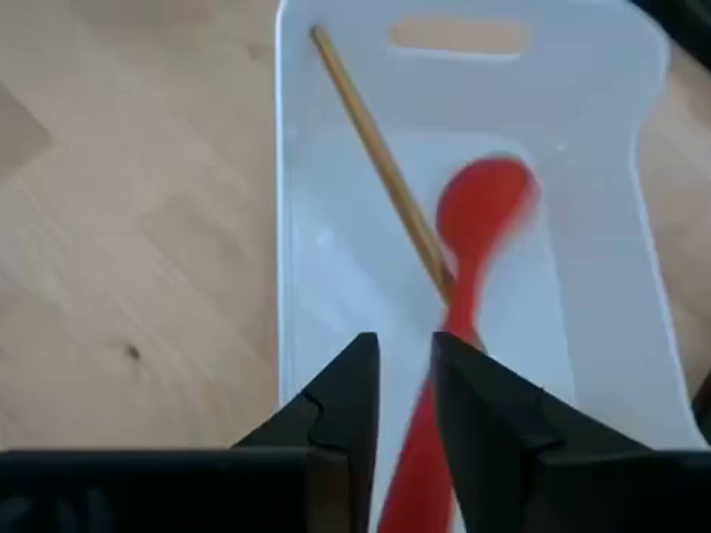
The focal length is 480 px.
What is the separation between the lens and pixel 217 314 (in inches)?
8.13

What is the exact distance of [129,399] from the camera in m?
0.19

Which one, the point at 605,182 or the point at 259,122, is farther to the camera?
the point at 259,122

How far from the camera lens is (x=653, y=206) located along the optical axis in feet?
0.86

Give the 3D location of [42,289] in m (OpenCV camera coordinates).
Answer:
(-0.130, 0.010, 0.198)

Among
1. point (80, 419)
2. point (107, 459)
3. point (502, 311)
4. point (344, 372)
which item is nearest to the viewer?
point (107, 459)

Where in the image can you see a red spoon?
(482, 222)

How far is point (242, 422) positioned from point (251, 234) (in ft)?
0.27

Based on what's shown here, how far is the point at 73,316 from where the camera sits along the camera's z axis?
197 millimetres

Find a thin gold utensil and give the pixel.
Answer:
[376,141]

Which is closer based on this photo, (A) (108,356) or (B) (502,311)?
(A) (108,356)

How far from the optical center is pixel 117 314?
20.0 centimetres

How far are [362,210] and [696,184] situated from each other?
0.20 metres

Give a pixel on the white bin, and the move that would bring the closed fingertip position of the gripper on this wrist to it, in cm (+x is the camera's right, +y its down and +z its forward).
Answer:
(605, 222), offset (9.7, -3.8, 9.6)

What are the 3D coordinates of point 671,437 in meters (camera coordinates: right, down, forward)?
(0.115, 0.062, 0.171)

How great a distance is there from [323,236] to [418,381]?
77 millimetres

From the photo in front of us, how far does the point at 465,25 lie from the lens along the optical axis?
0.28 meters

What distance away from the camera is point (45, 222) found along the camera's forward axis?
0.677 feet

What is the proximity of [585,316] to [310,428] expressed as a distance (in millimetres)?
184

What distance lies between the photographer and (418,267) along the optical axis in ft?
0.73
